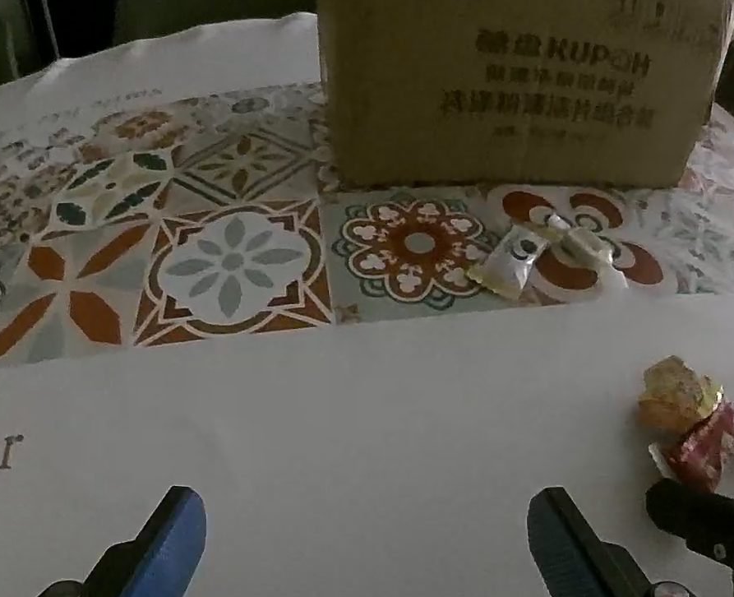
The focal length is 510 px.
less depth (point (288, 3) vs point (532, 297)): Point (532, 297)
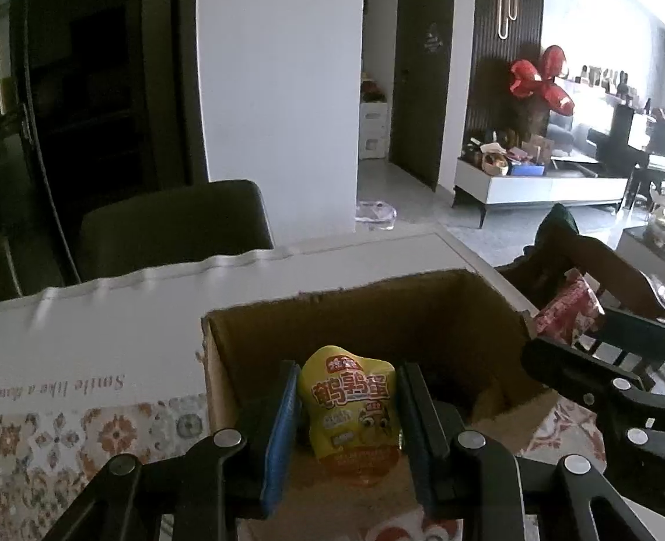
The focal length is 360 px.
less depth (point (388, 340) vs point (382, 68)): Point (388, 340)
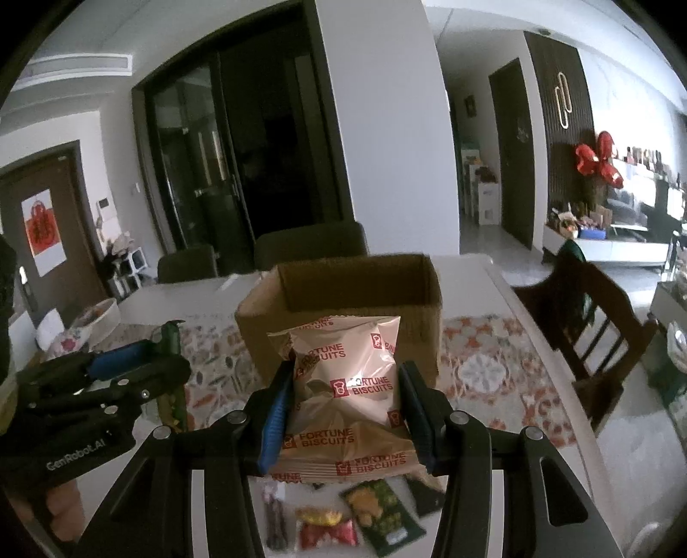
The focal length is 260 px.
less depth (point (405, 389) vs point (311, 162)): Point (405, 389)
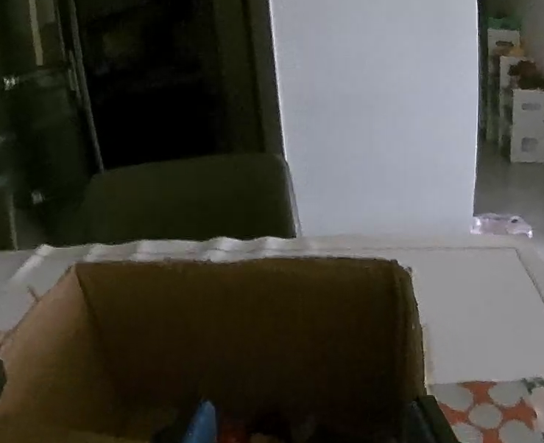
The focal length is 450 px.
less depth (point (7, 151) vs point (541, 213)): Point (7, 151)
